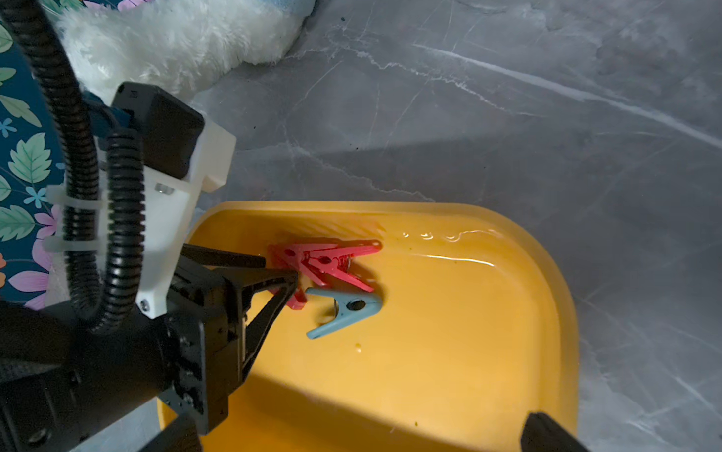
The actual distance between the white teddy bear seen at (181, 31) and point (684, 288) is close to 13 inches.
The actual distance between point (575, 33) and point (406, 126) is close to 4 inches.
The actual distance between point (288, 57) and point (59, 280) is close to 18 inches.
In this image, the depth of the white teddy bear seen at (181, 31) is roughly 9 inches.
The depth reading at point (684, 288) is 6 inches.
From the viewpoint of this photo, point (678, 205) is 7 inches away.
